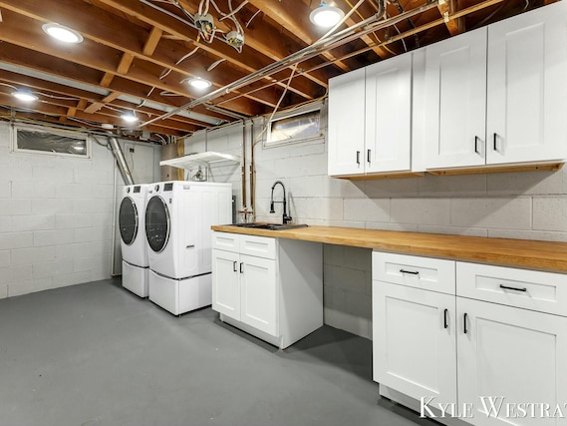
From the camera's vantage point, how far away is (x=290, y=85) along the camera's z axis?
264cm

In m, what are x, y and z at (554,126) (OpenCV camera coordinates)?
(1.41, -0.45, 1.45)

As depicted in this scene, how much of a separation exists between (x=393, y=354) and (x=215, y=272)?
5.95ft

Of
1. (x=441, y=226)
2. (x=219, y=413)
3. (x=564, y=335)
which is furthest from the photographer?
(x=441, y=226)

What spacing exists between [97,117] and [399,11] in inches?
147

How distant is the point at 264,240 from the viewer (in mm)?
2389

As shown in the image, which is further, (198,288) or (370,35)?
(198,288)

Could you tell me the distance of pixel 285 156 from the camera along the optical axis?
126 inches

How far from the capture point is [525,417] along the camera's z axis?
1.31 meters

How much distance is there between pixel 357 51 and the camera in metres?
1.99

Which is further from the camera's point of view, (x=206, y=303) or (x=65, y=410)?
(x=206, y=303)

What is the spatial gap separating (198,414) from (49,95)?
133 inches

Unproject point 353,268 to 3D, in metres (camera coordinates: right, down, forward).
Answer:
(0.66, 0.53, 2.66)

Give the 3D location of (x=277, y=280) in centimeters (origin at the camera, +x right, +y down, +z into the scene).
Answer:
(-5, 56, 234)

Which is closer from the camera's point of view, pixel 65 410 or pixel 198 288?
pixel 65 410

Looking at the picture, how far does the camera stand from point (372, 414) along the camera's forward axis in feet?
5.52

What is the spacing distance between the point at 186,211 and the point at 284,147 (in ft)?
4.32

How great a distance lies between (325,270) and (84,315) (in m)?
2.73

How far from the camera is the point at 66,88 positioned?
2.83 m

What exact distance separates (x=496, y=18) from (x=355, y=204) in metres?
1.61

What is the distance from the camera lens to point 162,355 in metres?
2.36

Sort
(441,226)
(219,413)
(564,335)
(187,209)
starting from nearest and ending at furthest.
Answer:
1. (564,335)
2. (219,413)
3. (441,226)
4. (187,209)

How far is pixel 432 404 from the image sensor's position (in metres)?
1.55
